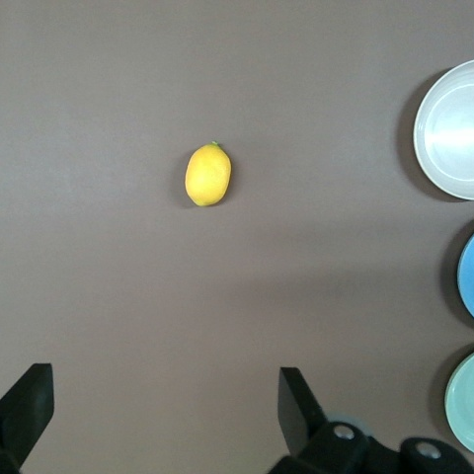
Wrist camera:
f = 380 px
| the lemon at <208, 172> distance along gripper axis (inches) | 15 |
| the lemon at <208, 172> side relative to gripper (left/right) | right |
